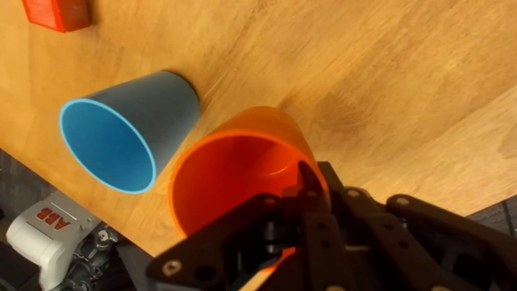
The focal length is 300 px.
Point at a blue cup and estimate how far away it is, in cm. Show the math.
Position in the image: (161, 109)
Opposite edges: (119, 84), (152, 185)
Span in pixels = √((152 - 119)² + (185 - 84)²) = 106 px
Physical span ≈ 7.4 cm
Depth = focal length · physical span / span in pixels = 300 · 7.4 / 106 = 20.9 cm
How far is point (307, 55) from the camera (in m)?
0.204
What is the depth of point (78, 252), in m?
1.611
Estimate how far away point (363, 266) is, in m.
0.088
